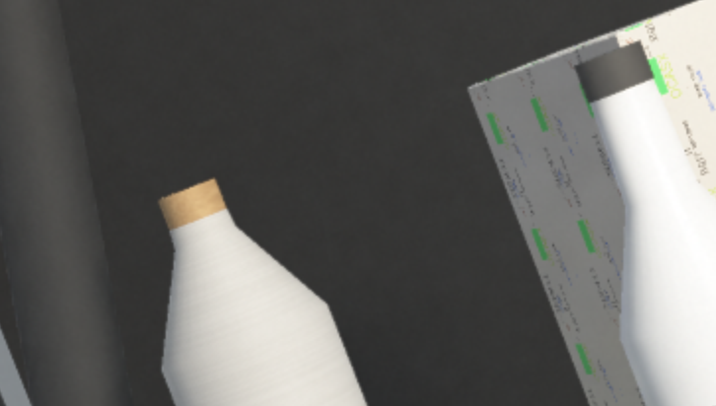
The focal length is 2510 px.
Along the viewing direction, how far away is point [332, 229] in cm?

176 cm

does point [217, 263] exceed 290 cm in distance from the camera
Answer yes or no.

No

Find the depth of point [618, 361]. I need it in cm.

125 cm

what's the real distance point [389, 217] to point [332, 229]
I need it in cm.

5 cm

